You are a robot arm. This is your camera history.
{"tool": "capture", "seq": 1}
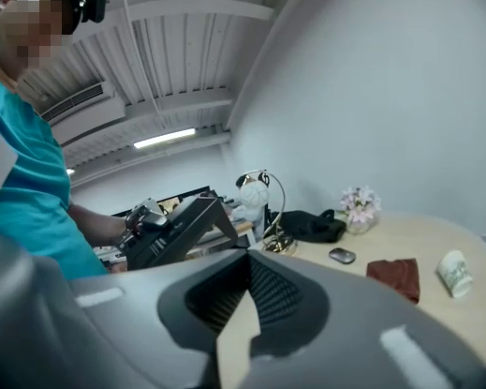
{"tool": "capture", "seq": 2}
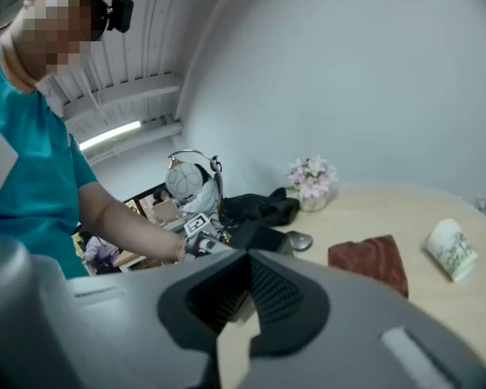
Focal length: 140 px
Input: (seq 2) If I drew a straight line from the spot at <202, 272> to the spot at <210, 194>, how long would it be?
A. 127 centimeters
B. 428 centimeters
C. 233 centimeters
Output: A.
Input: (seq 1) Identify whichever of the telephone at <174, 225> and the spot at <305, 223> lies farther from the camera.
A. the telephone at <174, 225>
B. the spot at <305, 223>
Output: B.
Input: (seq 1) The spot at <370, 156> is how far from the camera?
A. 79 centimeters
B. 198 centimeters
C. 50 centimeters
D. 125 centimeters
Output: A.
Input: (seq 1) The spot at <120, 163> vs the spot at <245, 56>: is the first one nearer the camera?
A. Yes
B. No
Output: B.
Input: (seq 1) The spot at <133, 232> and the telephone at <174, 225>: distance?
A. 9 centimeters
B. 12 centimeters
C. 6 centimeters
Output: B.
